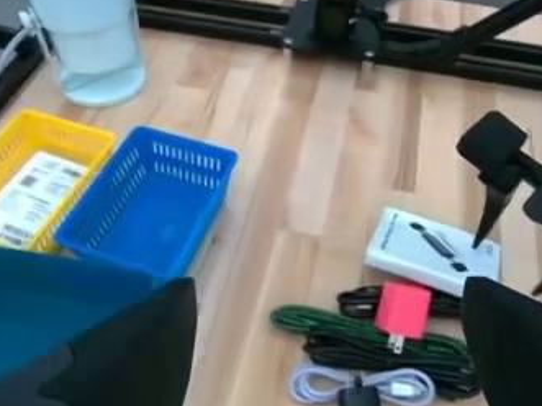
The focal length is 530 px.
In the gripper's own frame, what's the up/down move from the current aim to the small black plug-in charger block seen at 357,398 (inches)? 8.5 inches down.
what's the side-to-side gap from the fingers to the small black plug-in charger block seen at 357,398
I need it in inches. 1.7 inches right.
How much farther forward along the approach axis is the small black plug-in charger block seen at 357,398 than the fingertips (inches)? 9.1 inches.
